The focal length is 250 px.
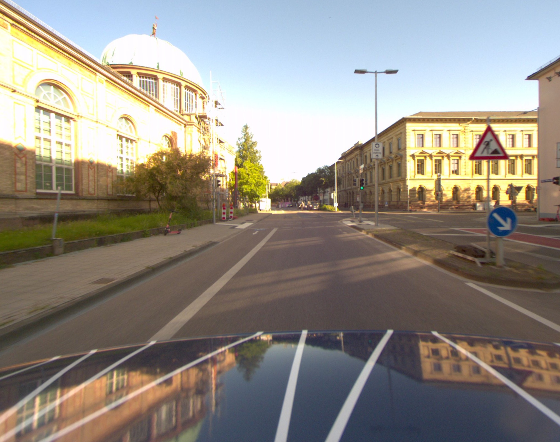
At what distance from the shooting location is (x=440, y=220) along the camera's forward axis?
1949 cm

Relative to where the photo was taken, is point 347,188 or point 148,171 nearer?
point 148,171

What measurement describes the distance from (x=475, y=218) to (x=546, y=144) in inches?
316

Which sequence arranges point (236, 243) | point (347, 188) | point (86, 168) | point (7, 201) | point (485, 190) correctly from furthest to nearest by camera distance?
point (347, 188) > point (485, 190) > point (86, 168) > point (7, 201) > point (236, 243)

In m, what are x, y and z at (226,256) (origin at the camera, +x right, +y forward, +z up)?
(-1.67, 8.62, -1.14)

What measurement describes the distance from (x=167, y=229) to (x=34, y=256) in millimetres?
5003

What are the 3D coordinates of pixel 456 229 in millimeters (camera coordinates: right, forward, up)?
(10037, 13375, -471)

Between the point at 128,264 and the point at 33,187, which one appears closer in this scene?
the point at 128,264

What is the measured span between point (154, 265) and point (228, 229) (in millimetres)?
9456

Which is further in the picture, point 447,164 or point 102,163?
point 447,164

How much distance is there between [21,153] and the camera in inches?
489

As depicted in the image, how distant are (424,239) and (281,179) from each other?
3660cm

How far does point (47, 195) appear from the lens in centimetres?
1382

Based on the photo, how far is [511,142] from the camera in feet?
132

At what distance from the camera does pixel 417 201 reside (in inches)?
1641

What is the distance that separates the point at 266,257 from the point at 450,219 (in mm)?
19701

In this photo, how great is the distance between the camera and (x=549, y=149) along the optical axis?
53.3 feet

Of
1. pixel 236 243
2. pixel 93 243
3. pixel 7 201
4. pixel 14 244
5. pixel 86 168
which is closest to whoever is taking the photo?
pixel 14 244

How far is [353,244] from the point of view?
9.26m

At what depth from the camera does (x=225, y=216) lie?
20.8 metres

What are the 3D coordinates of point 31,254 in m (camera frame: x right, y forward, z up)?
(-6.30, 7.27, -0.83)

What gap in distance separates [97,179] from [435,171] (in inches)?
1818

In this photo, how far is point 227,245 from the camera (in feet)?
36.1
